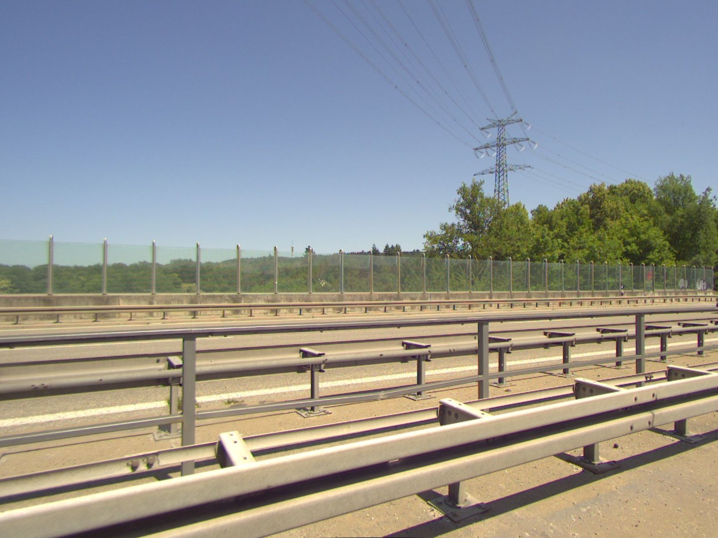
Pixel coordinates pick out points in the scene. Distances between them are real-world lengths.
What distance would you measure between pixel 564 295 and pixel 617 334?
29.4 meters

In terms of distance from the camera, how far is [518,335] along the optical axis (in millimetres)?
6455

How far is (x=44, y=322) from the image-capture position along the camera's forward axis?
1799cm

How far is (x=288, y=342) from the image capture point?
37.0 ft

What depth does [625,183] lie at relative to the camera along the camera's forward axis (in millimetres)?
72790

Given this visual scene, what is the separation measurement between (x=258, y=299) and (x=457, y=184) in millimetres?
46714

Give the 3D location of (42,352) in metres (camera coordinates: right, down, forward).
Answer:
(-6.85, 1.75, 9.84)

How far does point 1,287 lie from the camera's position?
1883 cm

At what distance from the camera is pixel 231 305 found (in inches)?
862

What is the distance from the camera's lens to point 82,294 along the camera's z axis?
790 inches

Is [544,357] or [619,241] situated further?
[619,241]

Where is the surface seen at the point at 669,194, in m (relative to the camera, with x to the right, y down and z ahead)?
(37.03, -8.54, 51.34)

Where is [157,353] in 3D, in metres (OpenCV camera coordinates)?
(-4.31, 1.74, 9.60)

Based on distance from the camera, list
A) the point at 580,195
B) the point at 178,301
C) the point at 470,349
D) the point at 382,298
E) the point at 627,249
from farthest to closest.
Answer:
the point at 580,195 > the point at 627,249 > the point at 382,298 > the point at 178,301 > the point at 470,349

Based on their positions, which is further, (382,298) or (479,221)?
(479,221)

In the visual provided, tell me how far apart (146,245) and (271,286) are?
6367 mm

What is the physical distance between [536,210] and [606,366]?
232 feet

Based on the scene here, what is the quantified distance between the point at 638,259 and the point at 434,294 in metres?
30.8

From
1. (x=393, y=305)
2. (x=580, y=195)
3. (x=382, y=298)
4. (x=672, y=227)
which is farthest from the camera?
(x=580, y=195)

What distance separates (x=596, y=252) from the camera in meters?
42.6

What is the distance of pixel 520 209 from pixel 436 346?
66990 millimetres

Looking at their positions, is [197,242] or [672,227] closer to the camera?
[197,242]

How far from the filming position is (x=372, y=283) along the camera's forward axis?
27.4m
